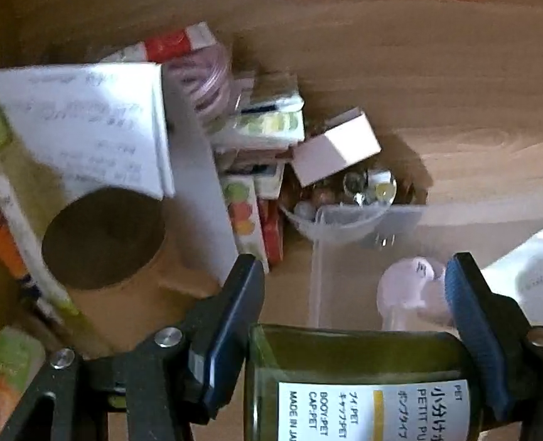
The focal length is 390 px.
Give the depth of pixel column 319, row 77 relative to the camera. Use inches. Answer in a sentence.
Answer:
Measured from the camera, pixel column 319, row 77 is 13.0in away.
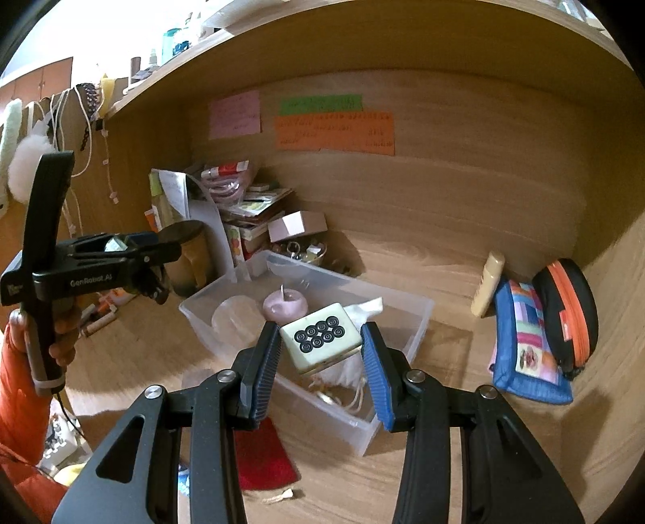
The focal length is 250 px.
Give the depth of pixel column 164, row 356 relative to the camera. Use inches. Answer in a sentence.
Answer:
Measured from the camera, pixel column 164, row 356 is 11.1in away.
